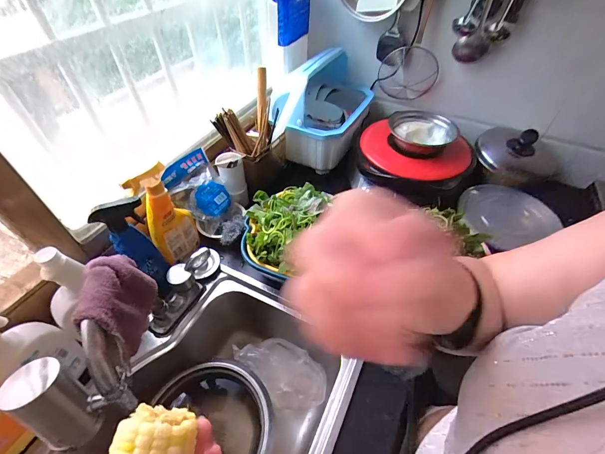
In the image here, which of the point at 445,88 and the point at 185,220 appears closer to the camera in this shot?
the point at 185,220

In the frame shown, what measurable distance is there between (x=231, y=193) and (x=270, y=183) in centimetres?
11.0

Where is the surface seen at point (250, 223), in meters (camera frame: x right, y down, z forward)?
(-0.116, -0.008, 0.677)

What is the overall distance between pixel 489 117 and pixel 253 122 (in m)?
0.782

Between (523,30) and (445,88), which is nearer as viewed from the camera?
(523,30)

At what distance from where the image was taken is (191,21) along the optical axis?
2.837 feet

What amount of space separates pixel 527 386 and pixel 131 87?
0.844 meters

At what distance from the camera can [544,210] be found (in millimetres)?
773

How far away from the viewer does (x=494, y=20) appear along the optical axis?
74.5cm

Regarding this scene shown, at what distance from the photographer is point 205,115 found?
1.162m

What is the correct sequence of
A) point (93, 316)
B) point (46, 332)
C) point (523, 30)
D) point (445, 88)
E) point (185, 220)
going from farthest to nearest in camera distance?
point (445, 88), point (523, 30), point (185, 220), point (46, 332), point (93, 316)

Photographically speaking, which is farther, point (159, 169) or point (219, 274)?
point (219, 274)

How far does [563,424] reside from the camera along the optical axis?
7.28 inches

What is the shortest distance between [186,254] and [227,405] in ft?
1.188

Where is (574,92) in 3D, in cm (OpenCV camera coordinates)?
(73.9, -36.4, 81.7)

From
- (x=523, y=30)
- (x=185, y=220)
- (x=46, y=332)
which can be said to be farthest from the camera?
(x=523, y=30)

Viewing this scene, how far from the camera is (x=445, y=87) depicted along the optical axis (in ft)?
3.017

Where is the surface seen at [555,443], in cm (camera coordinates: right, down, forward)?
(15.5, 13.3, 18.5)

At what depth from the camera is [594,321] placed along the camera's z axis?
0.635 feet

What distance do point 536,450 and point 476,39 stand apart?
0.923m

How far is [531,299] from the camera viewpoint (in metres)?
0.253

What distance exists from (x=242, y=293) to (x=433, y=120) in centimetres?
71.8

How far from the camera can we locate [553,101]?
3.134ft
